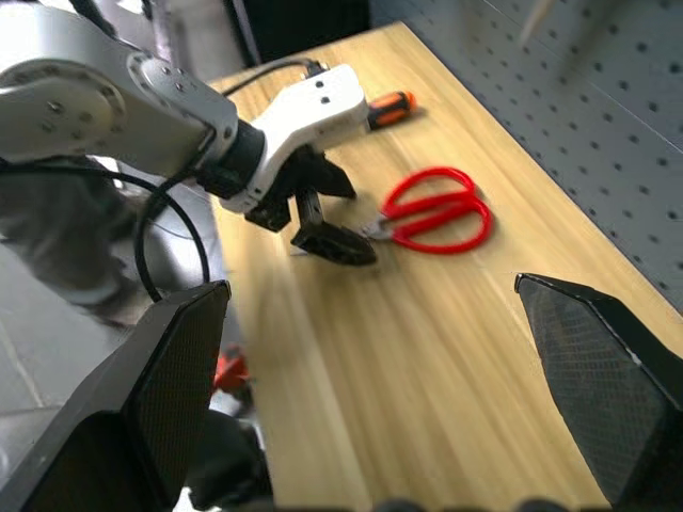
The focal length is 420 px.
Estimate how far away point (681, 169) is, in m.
0.24
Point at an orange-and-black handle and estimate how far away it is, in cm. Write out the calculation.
Pixel: (392, 107)
Edges: (386, 95), (395, 121)
Apparent size = √((395 - 386)² + (121 - 95)²) = 28 px
True size ≈ 2.7 cm
Distance = focal length × true size / apparent size = 420 × 2.7 / 28 = 40.5 cm
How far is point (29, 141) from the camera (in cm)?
19.8
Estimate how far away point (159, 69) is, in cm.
22.7
